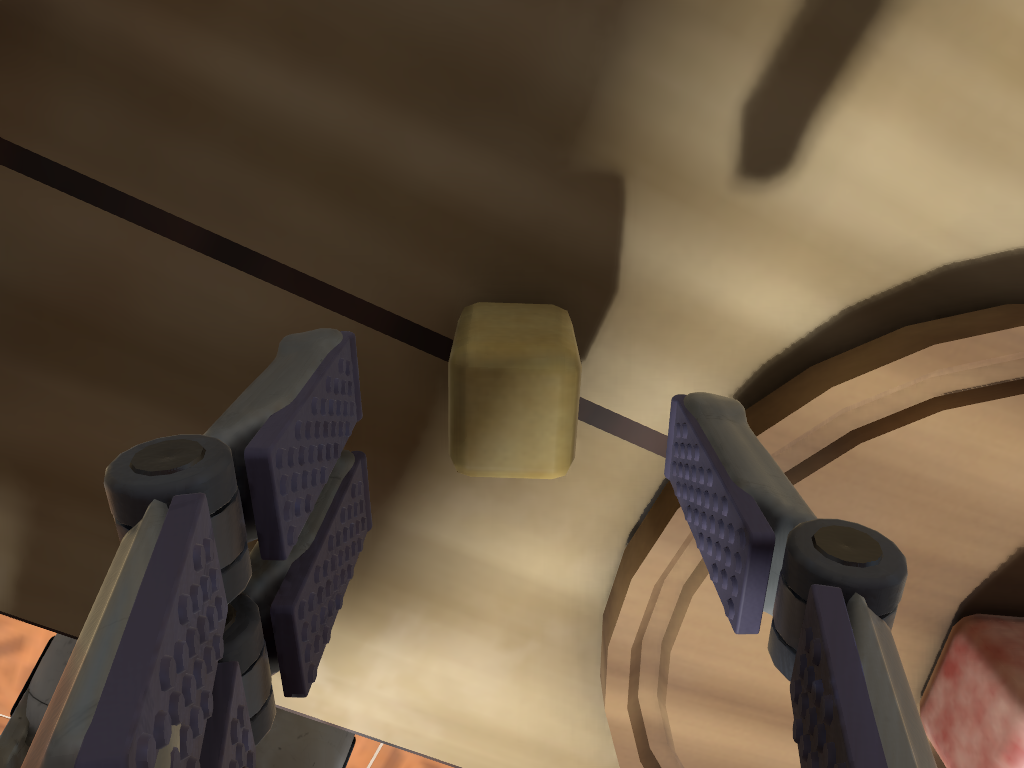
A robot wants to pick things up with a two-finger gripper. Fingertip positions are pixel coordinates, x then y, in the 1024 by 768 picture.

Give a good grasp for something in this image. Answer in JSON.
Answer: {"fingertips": [[412, 365], [612, 370]]}

